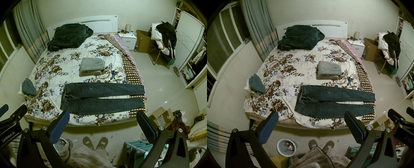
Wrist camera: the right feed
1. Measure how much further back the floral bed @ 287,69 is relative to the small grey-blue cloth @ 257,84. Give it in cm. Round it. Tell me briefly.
Looks like 25 centimetres.
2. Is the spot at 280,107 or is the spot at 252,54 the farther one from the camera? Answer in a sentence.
It would be the spot at 252,54.
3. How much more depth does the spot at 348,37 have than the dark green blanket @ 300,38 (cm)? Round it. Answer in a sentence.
I'd say 35 centimetres.
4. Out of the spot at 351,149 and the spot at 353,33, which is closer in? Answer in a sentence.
Pretty sure it's the spot at 351,149.
